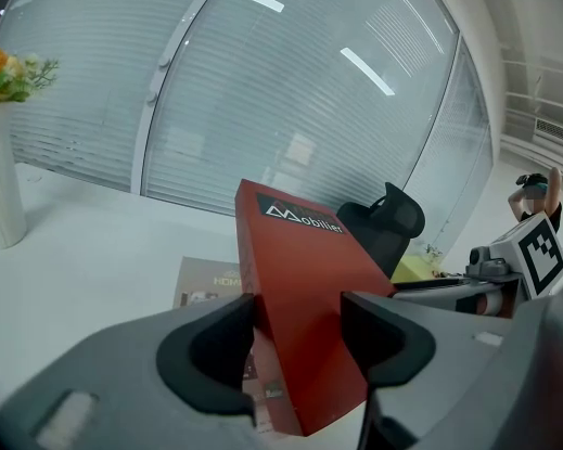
### Depth-wise, point [265, 359] or point [263, 196]: which comes first? Format: JSON
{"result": "point [265, 359]"}

### In this picture, how far from the camera is point [309, 121] in centimetres? Format: JSON
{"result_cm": 46.7}

### What's the z-distance of point [391, 223] from the camera in centimetres? Format: JSON
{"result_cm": 55.5}

### From where the camera stands, is point [165, 229] or point [323, 208] closer? Format: JSON
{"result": "point [323, 208]"}

### What depth does the camera see point [288, 135] at in centimetres? Format: JSON
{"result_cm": 47.5}

### From point [391, 223], how far is point [265, 359] in centimetres? Format: JSON
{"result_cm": 64.7}

